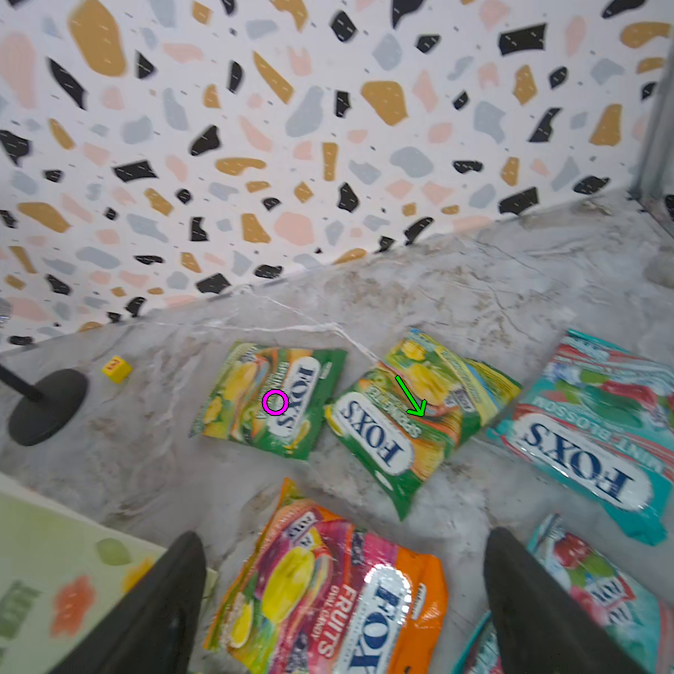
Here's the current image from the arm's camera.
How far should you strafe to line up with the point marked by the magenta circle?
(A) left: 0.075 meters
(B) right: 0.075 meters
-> A
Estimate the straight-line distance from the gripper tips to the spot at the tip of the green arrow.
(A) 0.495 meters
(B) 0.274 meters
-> B
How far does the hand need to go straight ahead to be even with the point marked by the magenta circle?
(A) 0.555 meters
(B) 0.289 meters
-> B
